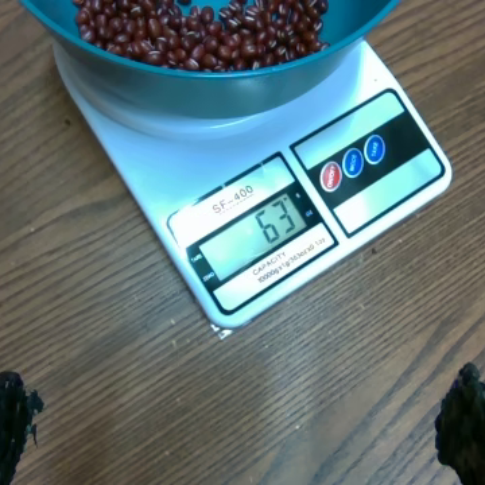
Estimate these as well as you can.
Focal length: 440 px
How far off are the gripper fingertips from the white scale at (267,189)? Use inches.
Roughly 5.5 inches.
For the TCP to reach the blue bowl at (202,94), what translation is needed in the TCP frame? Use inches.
0.6 inches left, 2.0 inches up and 3.6 inches forward to reach the blue bowl.
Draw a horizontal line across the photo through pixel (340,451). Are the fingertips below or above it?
The fingertips appear above pixel (340,451) in the photo.
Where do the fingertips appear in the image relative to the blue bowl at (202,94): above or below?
In the image, the fingertips are below the blue bowl at (202,94).
